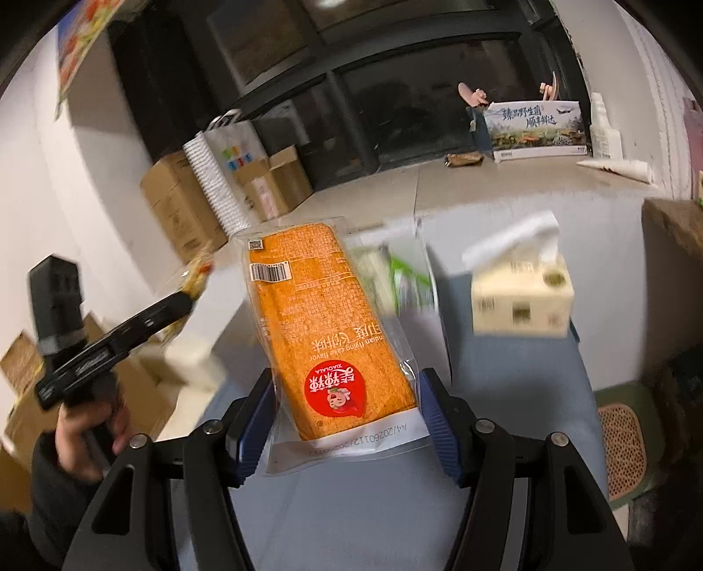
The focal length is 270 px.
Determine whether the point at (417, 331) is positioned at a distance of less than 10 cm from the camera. no
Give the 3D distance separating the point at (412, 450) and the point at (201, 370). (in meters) 0.812
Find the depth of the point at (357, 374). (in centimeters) 10.6
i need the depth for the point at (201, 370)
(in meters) 0.817
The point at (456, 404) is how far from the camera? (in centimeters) 8.1
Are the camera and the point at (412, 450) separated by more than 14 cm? yes
